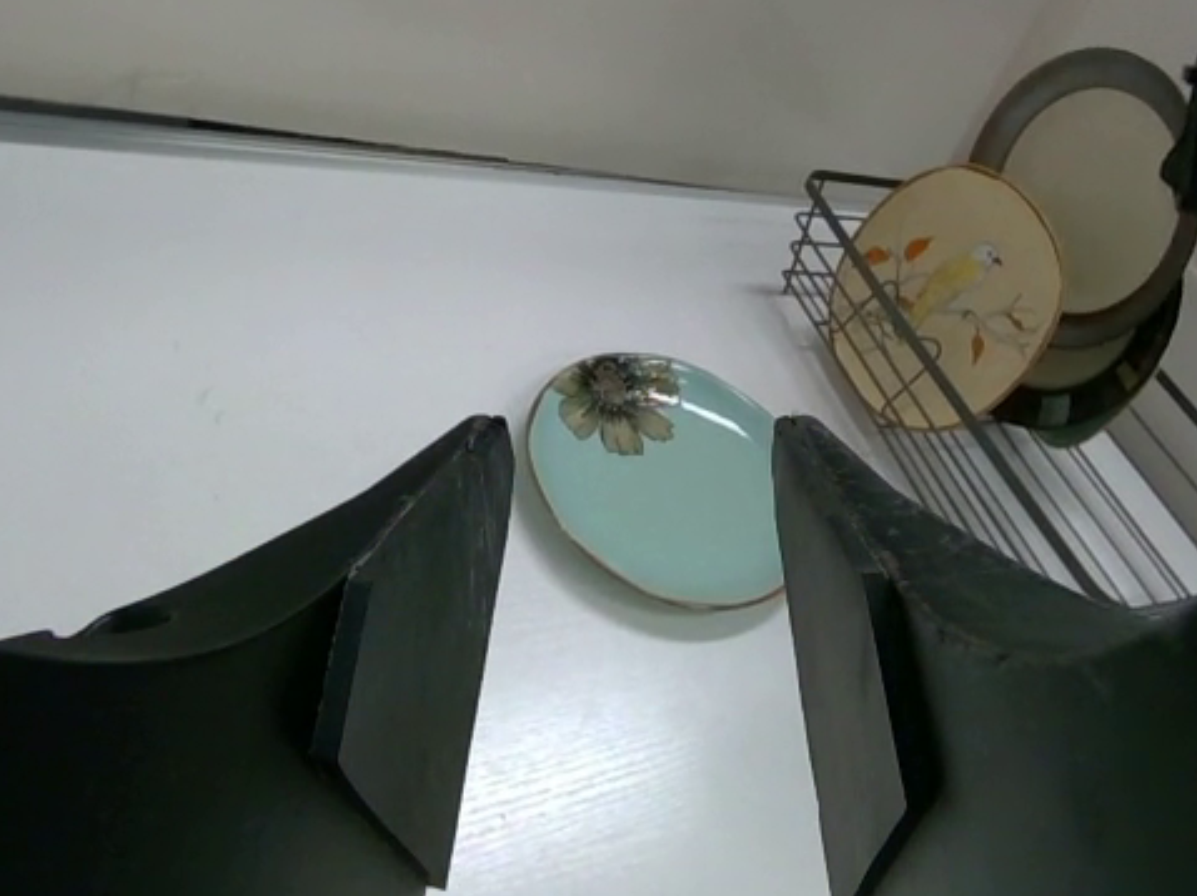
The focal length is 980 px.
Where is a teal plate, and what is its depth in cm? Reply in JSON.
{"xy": [657, 489], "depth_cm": 61.1}
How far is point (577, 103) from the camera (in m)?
0.825
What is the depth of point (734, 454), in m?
0.660
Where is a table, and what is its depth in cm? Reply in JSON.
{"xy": [171, 339], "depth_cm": 54.9}
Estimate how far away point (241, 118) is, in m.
0.712
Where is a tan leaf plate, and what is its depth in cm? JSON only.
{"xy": [950, 299], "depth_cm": 71.7}
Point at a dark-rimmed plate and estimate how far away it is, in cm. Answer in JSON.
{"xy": [1125, 376], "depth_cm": 71.0}
